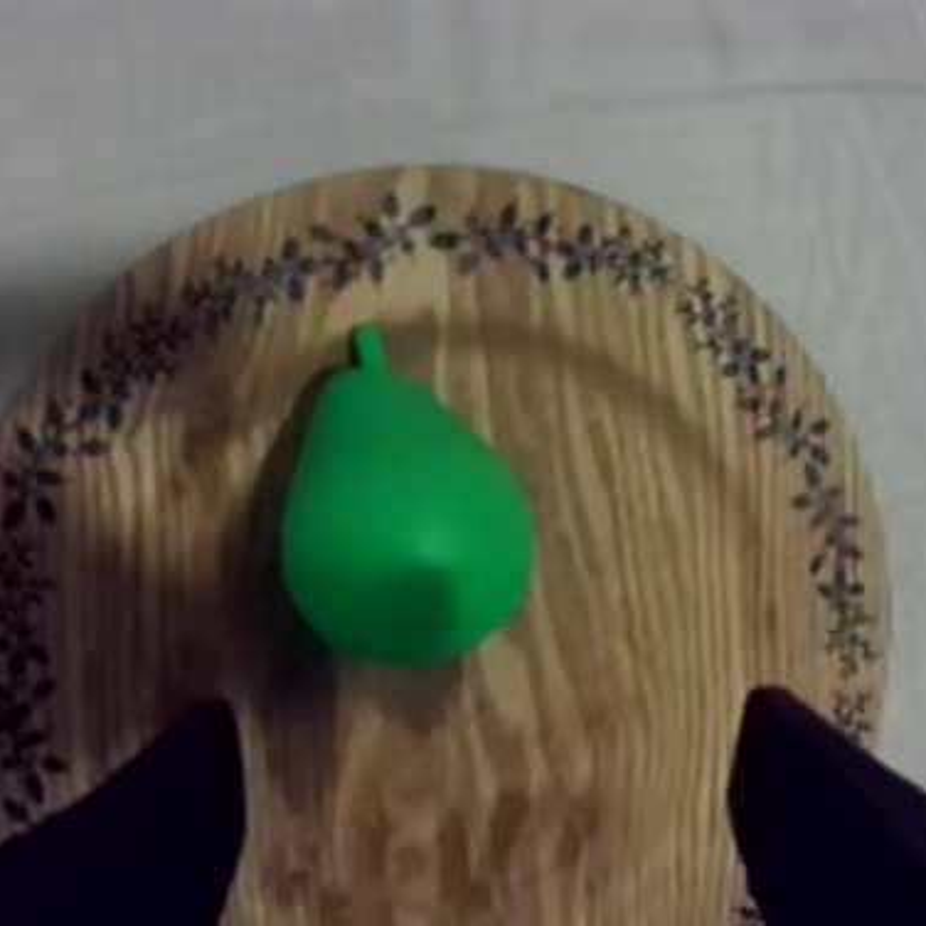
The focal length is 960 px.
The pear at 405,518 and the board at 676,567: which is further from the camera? board
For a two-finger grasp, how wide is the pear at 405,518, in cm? 7.5
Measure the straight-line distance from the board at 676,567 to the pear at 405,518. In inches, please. 4.6
